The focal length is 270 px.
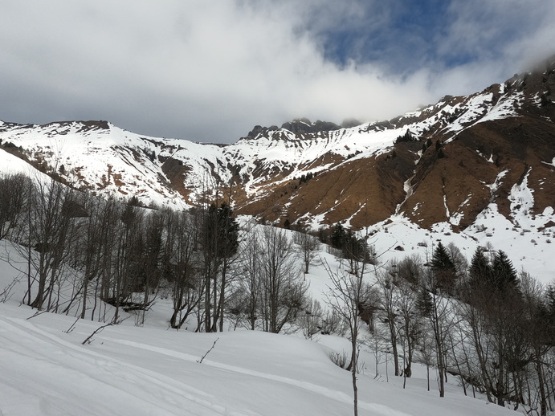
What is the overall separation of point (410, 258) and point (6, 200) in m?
59.1

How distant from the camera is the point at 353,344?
6512mm

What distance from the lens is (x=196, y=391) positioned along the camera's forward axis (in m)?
4.33

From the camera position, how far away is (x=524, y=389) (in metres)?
21.5

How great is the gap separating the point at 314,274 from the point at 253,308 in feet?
64.6

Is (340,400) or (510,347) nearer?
(340,400)

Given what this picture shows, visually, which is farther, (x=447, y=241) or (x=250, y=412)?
(x=447, y=241)

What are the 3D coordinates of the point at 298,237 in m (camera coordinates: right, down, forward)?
(4.11, 5.70, 53.30)

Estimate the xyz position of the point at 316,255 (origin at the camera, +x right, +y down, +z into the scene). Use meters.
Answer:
(6.49, 7.84, 44.95)

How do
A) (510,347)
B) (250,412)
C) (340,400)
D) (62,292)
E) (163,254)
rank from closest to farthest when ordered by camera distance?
(250,412) < (340,400) < (510,347) < (62,292) < (163,254)

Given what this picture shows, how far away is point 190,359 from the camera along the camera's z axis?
23.6ft

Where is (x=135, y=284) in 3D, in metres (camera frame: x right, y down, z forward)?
(-12.43, 6.72, 24.34)

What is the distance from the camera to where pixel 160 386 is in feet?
13.4

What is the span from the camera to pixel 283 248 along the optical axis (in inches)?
971

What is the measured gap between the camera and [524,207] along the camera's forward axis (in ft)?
222

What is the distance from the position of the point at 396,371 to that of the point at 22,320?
2309cm

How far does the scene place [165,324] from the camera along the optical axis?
2166 centimetres

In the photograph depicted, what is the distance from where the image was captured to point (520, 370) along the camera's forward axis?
61.3 feet

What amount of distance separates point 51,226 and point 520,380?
2827 cm

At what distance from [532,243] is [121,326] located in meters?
68.9

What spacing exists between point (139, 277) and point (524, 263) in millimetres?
59028

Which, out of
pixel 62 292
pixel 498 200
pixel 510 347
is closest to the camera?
pixel 510 347

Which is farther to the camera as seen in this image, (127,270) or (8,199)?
(8,199)
